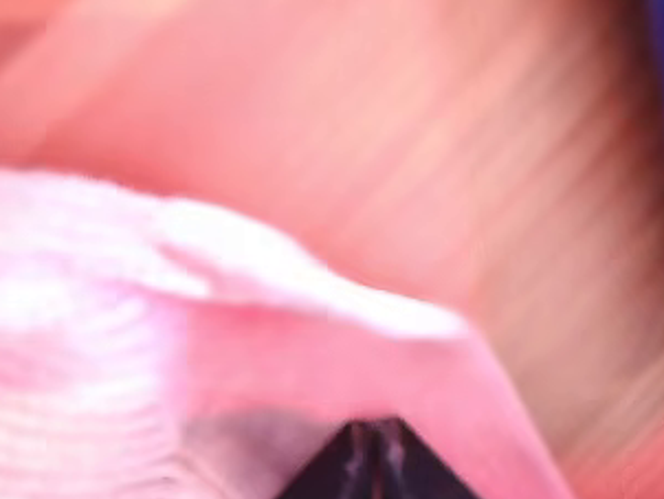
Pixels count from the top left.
ok so the spot at (135, 339) and the spot at (574, 311), which one is further away from the camera in this shot
Answer in a sentence.
Answer:
I think the spot at (574, 311).
The spot at (651, 3): more than 28 cm from the lens or not?
Answer:
nope
Tell me the distance from the viewpoint to the spot at (297, 124). Give it in cm. Answer in a sentence.
Answer:
The spot at (297, 124) sits about 12.5 cm away.
Range to the spot at (566, 53), in cm? Tell me briefly.
Answer:
13.2 cm, roughly.
